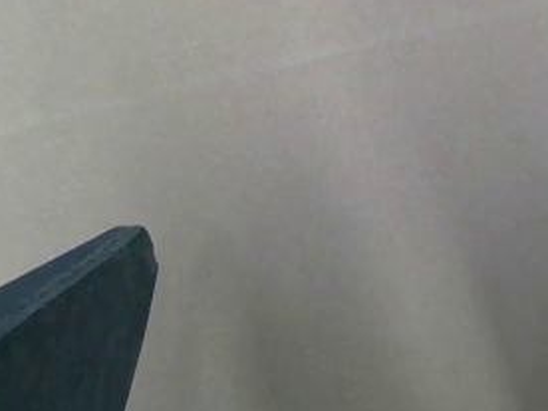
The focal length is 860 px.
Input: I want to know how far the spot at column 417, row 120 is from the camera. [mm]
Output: It's roughly 189 mm from the lens.
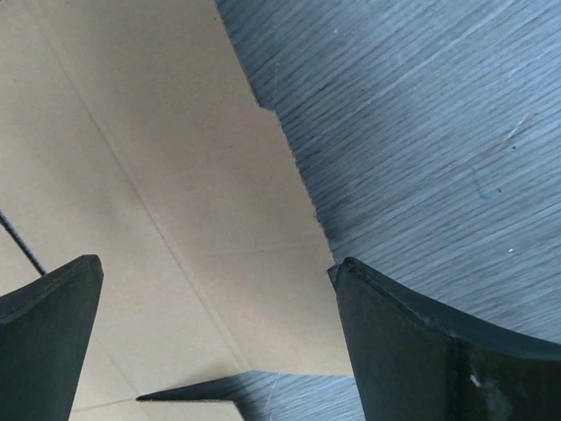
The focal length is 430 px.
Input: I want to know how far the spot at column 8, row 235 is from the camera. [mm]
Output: It's roughly 170 mm from the lens.
